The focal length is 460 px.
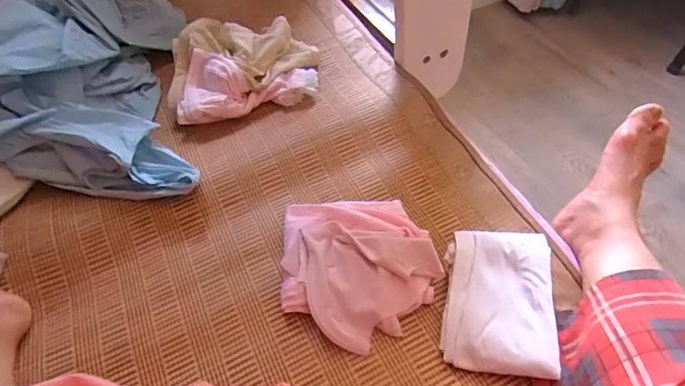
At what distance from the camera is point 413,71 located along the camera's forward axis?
2.404 feet

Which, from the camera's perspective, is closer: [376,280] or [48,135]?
[376,280]

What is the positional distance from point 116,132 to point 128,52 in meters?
0.23

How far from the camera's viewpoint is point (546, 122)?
4.379ft

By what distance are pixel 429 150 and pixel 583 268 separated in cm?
23.3

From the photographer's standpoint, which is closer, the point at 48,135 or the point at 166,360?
the point at 166,360

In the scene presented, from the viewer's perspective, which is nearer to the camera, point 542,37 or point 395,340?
point 395,340

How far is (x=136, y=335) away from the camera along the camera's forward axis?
0.49 m

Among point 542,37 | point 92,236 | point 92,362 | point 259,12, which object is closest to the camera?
point 92,362

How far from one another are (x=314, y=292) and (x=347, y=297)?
35 mm

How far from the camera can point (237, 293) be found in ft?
1.69

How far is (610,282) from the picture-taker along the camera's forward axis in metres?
0.46

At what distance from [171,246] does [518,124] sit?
107.0 centimetres

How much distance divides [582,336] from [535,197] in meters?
0.73

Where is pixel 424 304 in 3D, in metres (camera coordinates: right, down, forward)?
(0.088, 0.120, 0.499)

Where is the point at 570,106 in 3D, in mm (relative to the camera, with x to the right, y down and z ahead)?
(671, -254, 1372)

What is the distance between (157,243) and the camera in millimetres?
560

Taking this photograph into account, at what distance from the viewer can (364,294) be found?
0.48 m

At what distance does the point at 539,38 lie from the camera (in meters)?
1.59

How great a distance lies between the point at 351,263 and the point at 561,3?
5.080ft

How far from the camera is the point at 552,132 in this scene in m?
1.32

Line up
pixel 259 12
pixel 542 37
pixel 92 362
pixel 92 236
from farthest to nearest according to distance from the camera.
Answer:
pixel 542 37 → pixel 259 12 → pixel 92 236 → pixel 92 362

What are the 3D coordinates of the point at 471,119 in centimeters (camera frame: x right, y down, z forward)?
(36.8, -20.8, 132.7)
